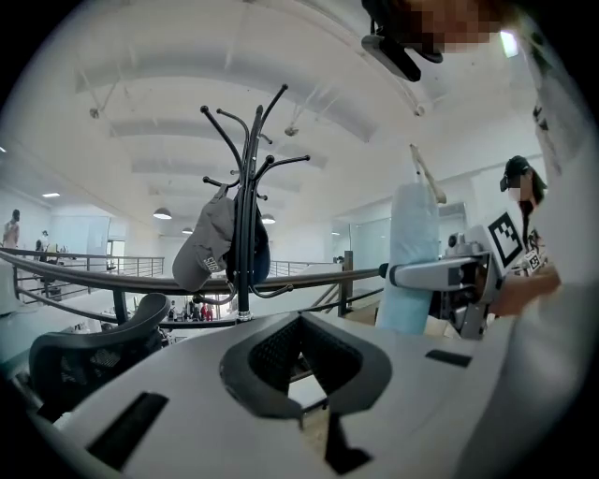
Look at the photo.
<question>How far is the surface at column 372, row 137 from me, looking through this camera? (Unit: centimetres) Digits only.</question>
<answer>246</answer>
<question>depth check: the surface at column 300, row 171 beyond the surface at column 330, row 136? Answer yes or no.</question>
<answer>Yes</answer>
<question>From the camera's point of view, is the surface at column 193, row 190 or the surface at column 263, row 279 farther away?</question>
<answer>surface at column 193, row 190</answer>
<question>How far into the scene is the surface at column 184, row 189, counting from the camera? (Unit: centimetres) Digits only.</question>
<answer>365</answer>
<question>Give the depth of the surface at column 223, row 259 relative to the camera. (Unit: centimetres) Digits only.</question>
<answer>33</answer>
